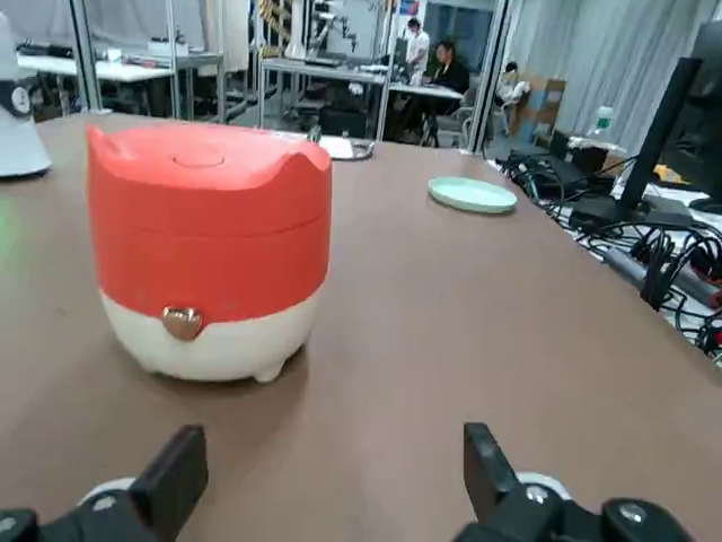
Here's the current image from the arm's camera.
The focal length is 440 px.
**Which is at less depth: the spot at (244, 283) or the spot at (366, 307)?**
That would be the spot at (244, 283).

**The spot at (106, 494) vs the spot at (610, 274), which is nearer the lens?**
The spot at (106, 494) sits closer.

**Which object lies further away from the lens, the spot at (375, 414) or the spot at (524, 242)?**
The spot at (524, 242) is deeper.

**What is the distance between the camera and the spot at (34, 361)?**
Roughly 35.8 cm.

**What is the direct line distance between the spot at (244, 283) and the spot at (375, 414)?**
Approximately 15.3 cm.

